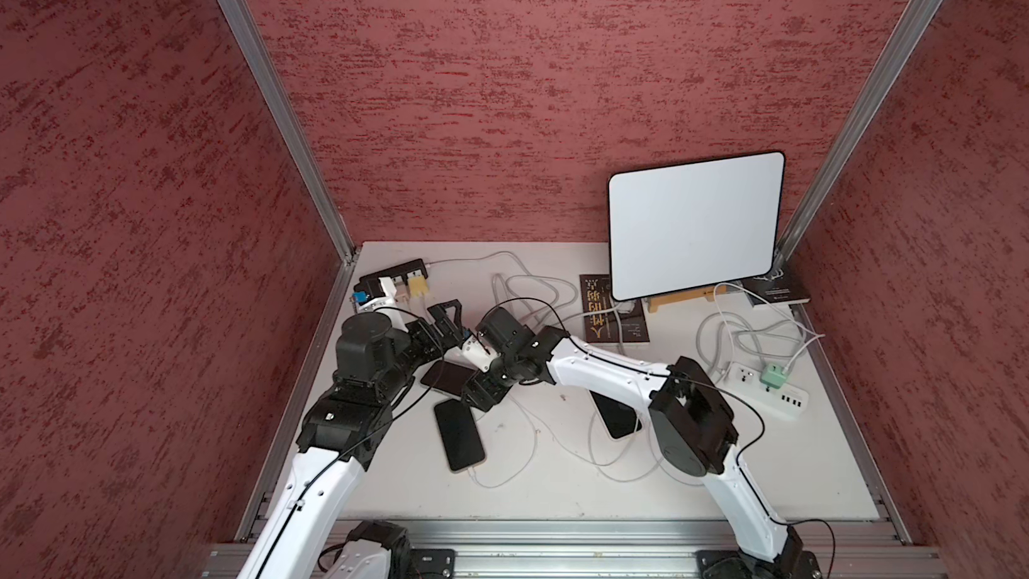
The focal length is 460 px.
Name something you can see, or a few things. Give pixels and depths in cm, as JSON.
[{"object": "dark book", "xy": [608, 320], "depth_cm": 107.7}, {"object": "wooden panel stand", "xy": [654, 304], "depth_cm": 108.2}, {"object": "left phone pink case", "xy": [454, 416], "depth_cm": 92.9}]
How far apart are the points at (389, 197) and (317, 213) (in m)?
0.18
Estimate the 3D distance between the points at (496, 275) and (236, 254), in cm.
54.5
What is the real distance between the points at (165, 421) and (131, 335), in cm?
14.5
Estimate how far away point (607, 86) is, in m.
0.92
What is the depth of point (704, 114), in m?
0.97
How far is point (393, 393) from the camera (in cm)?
58.5
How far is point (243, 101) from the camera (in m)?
0.85
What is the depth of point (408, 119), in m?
0.98
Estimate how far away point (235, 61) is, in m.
0.84
